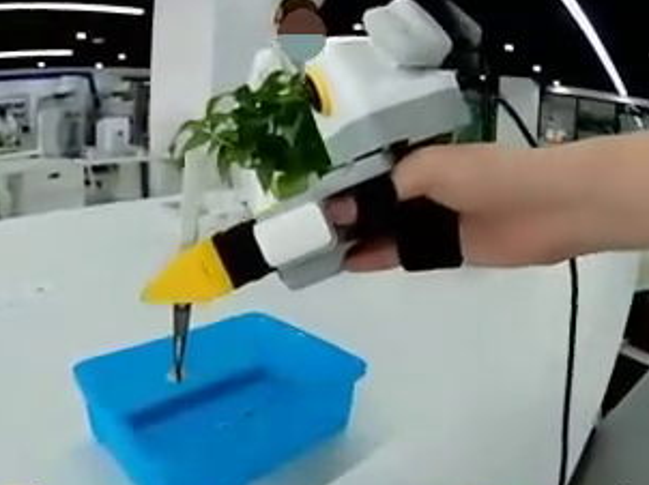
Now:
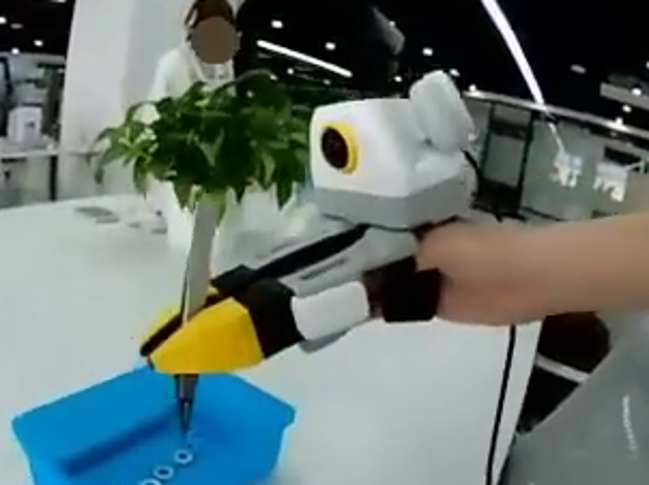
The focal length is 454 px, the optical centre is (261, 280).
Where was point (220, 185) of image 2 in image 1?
[301, 168]
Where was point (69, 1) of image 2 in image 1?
[147, 13]
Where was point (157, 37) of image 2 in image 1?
[242, 42]
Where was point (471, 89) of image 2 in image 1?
[555, 84]
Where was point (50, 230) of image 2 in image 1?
[136, 222]
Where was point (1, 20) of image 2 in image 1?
[81, 36]
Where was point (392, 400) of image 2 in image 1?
[473, 369]
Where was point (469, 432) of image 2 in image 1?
[553, 402]
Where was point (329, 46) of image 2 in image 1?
hidden
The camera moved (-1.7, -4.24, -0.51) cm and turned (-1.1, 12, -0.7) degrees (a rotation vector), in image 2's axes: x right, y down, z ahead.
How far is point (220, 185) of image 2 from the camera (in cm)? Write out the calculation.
In image 1: (301, 168)
Lens distortion: small
Without the rotation = (301, 168) rotated by (1.1, -12, 0.7) degrees = (207, 158)
Disparity in y = 158 - 185 = -27 px
Pixels from centre = 158 - 280 = -122 px
Depth = (focal length * move down - pixels from centre * move ahead) / disparity = (454 * (-4.24) - (-122) * (-0.51)) / (-27) = (-1924.96 - 62.22) / (-27) = -1987.18 / (-27) = 73.6 cm
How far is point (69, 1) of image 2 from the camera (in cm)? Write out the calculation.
In image 1: (147, 13)
Lens distortion: too large to triangulate
Estimated depth ~ 376.4 cm
